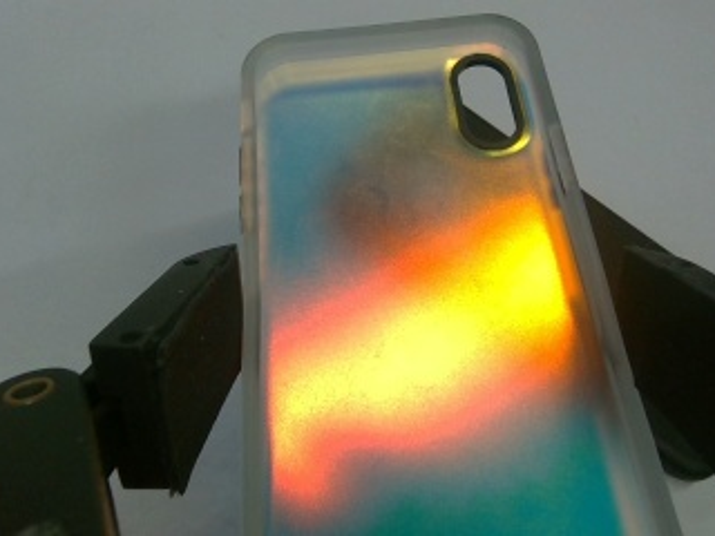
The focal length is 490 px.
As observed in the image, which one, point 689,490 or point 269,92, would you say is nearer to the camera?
point 269,92

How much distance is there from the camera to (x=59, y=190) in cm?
16.0

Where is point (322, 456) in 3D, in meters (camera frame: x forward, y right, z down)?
(0.080, -0.006, 0.031)

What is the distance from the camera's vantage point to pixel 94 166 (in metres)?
0.17

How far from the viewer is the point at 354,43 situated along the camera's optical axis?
10.9 cm

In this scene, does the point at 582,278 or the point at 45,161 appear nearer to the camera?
the point at 582,278

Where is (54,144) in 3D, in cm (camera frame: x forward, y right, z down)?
(16.6, -10.1, -4.2)

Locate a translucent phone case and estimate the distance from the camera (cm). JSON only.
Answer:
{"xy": [418, 302], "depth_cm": 8.6}

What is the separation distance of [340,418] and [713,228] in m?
0.21

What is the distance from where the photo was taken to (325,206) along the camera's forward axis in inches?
3.69

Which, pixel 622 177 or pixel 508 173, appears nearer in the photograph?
pixel 508 173

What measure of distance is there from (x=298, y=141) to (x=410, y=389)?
0.05 metres

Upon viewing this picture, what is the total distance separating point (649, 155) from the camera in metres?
0.22

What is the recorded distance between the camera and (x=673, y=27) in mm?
262

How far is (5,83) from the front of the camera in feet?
0.56

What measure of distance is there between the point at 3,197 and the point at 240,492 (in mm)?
117

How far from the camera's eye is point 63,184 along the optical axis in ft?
0.53

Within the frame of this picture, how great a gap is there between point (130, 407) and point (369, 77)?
0.254ft
